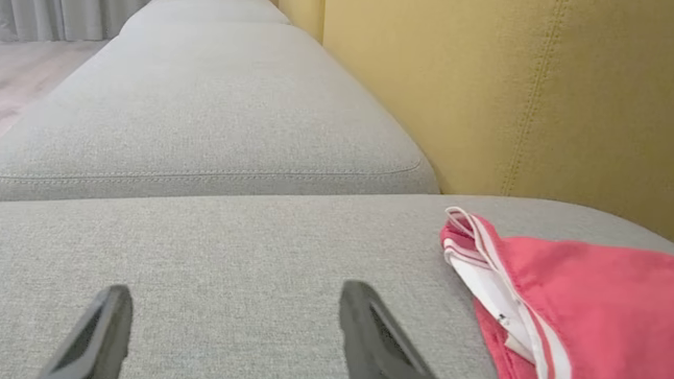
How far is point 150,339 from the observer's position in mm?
222

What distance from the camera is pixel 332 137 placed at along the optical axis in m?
0.626

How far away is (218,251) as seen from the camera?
1.010ft

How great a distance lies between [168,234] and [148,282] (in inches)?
2.52

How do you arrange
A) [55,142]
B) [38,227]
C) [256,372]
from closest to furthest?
[256,372] < [38,227] < [55,142]

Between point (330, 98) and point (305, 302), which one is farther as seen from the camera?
point (330, 98)

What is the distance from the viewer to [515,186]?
23.31 inches

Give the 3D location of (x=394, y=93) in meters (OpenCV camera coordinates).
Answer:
(0.085, -0.147, 0.863)

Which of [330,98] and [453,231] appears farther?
[330,98]

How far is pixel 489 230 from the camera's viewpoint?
308mm

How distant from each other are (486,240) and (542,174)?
315mm

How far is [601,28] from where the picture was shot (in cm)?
52.6

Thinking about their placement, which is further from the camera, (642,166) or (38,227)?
(642,166)

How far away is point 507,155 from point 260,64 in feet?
1.562

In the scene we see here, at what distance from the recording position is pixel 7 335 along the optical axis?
210 mm

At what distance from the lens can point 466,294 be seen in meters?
0.298

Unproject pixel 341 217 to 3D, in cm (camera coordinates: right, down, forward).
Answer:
(0.3, 2.1, 38.2)

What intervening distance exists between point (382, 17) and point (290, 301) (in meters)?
0.801

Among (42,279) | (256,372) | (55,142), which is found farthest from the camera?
(55,142)

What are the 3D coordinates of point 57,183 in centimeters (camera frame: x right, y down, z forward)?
(-29.7, -1.0, 51.1)

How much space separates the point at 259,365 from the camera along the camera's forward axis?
0.219m

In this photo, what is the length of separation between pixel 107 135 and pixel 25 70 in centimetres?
234.5

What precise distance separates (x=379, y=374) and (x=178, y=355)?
0.532ft
